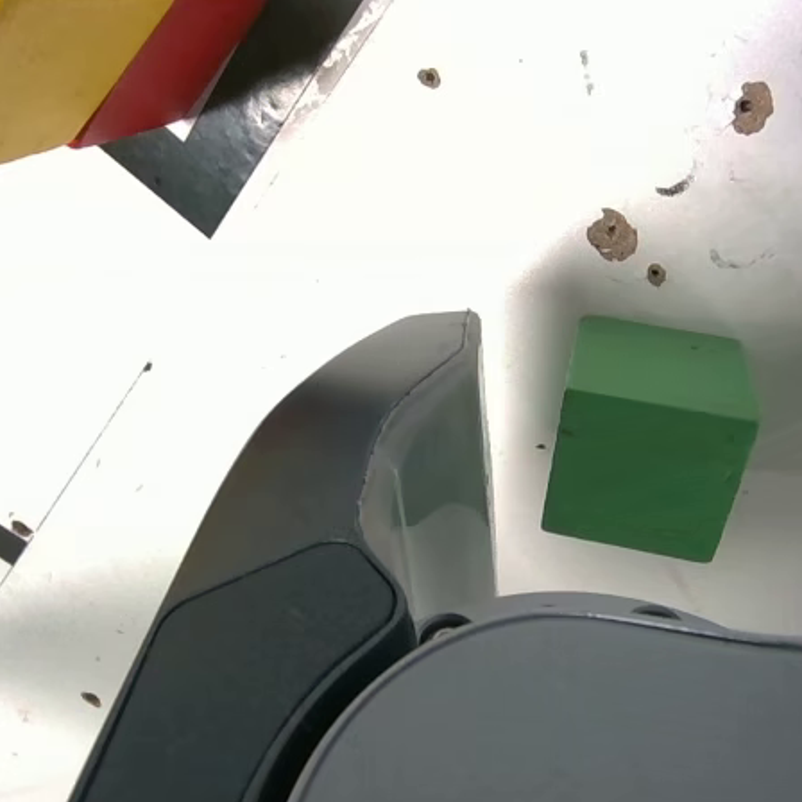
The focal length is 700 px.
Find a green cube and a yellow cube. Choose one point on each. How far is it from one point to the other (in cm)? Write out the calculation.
Green cube: at (652, 437), depth ~ 14.7 cm
Yellow cube: at (4, 40), depth ~ 9.6 cm
Offset in the image plane ~ 11.8 cm
Depth offset = 14.7 - 9.6 = 5.1 cm
Distance = sqrt(offset in the image plane**2 + depth offset**2) = sqrt(11.8**2 + 5.1**2) = 12.9 cm
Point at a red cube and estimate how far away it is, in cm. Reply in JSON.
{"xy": [178, 33], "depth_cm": 13.5}
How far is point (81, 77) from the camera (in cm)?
12.0
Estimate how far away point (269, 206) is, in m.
0.183
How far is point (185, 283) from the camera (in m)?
0.200
